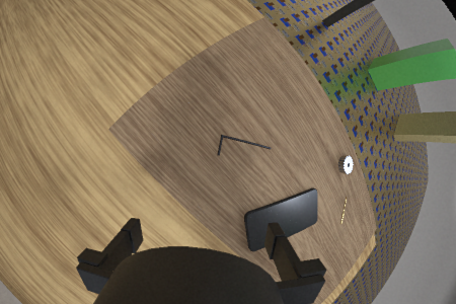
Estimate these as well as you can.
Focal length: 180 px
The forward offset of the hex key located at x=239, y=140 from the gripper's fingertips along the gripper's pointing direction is 12.8 centimeters.
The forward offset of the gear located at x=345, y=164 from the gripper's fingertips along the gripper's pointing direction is 16.9 centimeters.
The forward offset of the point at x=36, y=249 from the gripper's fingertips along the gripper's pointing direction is 2.4 centimeters.
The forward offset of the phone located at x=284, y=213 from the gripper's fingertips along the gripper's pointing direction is 12.9 centimeters.
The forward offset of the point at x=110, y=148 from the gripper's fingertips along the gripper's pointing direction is 8.7 centimeters.
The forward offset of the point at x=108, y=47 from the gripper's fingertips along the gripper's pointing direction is 10.2 centimeters.
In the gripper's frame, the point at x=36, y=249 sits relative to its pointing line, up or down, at 9.4 centimeters down.
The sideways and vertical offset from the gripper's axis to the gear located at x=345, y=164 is 26.1 centimeters right and 2.6 centimeters up.
